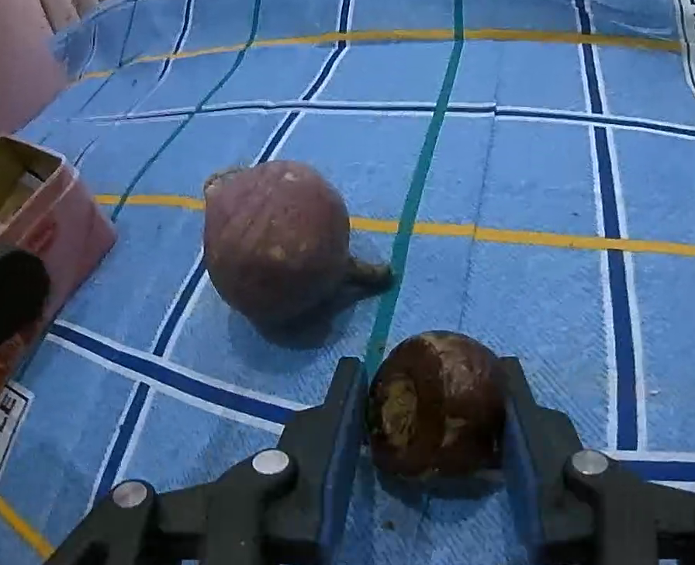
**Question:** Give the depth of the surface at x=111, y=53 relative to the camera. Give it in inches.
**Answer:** 15.3 in

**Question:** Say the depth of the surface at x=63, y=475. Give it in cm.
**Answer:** 14.0 cm

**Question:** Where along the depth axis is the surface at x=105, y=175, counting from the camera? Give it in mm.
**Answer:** 257 mm

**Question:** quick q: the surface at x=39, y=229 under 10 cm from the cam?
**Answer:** nope

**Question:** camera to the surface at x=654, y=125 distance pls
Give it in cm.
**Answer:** 17.8 cm

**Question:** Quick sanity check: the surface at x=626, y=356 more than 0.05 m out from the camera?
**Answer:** yep

